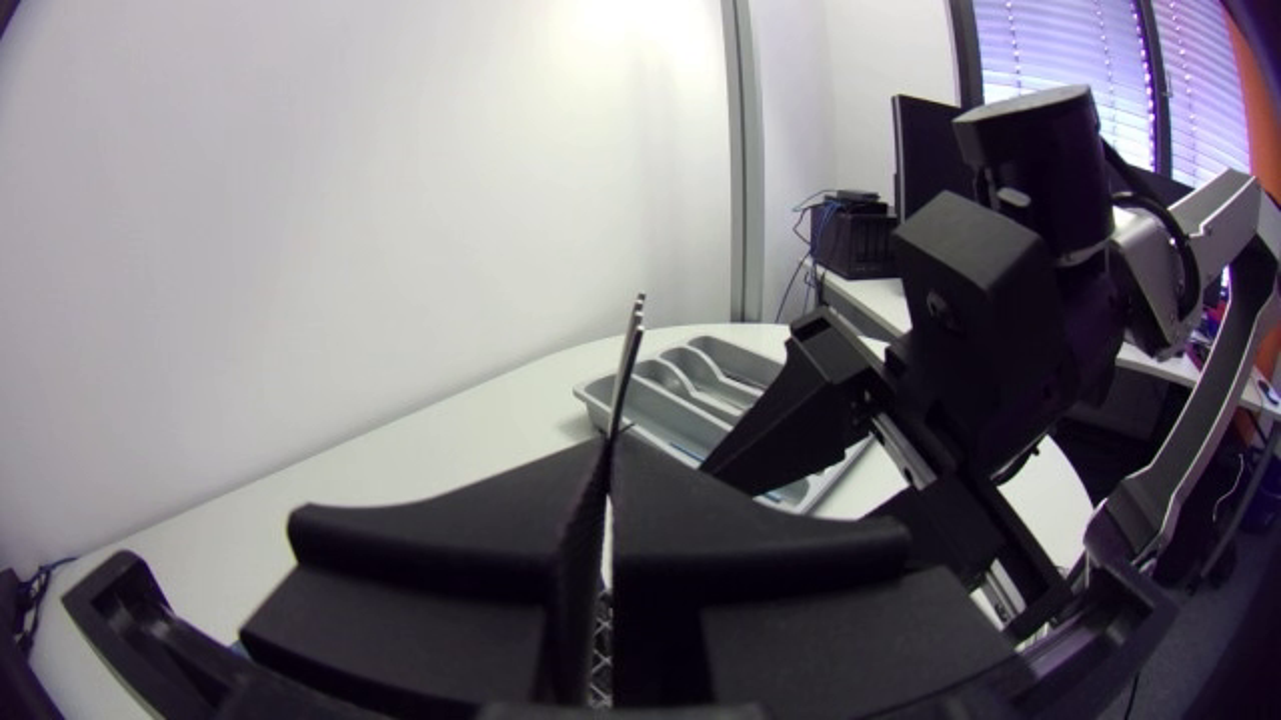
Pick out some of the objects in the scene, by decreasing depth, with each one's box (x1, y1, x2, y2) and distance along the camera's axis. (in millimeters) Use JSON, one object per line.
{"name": "black computer monitor", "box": [891, 94, 973, 220], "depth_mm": 927}
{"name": "gray cutlery tray", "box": [574, 336, 865, 514], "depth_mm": 596}

